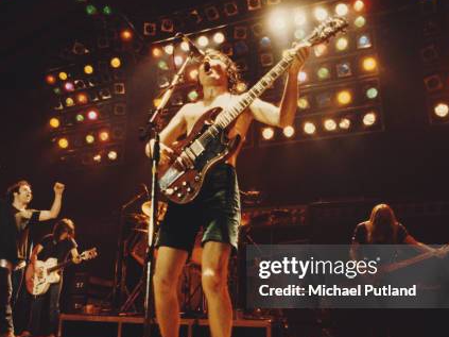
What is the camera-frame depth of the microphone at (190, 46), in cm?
259.6
